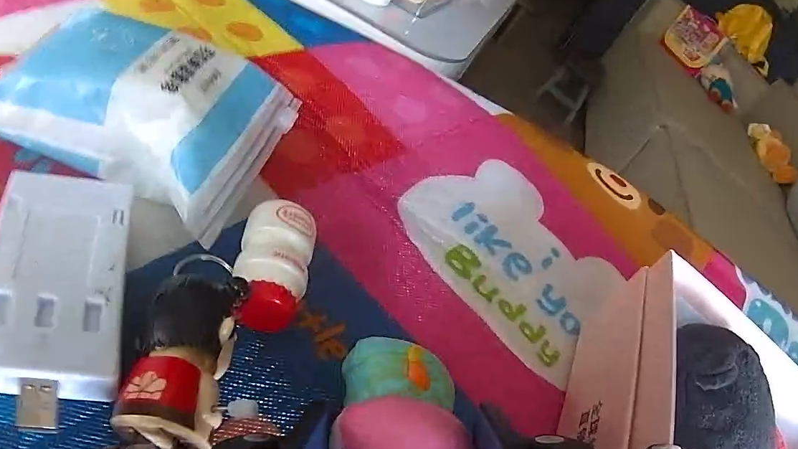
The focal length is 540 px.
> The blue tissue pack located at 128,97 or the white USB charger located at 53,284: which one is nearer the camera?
the white USB charger
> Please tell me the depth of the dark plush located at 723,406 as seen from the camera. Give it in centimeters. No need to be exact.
18 cm
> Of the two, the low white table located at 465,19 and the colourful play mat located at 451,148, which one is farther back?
the low white table
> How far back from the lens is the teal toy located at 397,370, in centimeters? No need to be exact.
14 cm
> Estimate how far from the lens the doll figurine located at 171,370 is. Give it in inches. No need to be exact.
5 in
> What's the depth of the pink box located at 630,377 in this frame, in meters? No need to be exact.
0.19 m
